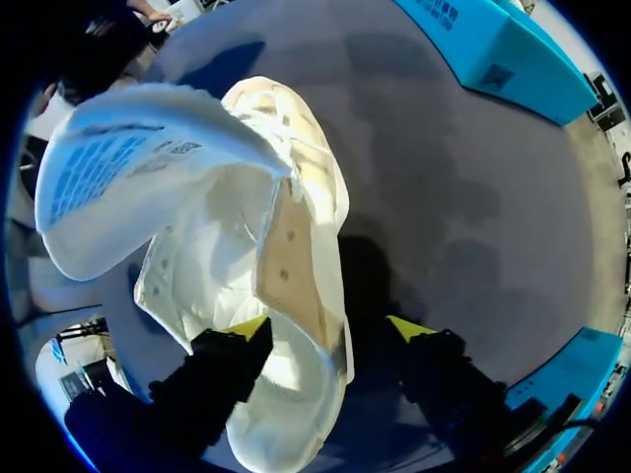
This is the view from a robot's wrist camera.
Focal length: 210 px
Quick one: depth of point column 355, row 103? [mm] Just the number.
178
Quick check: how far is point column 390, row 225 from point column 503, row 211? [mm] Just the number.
135
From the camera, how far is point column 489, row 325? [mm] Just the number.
157
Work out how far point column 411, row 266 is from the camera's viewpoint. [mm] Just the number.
168
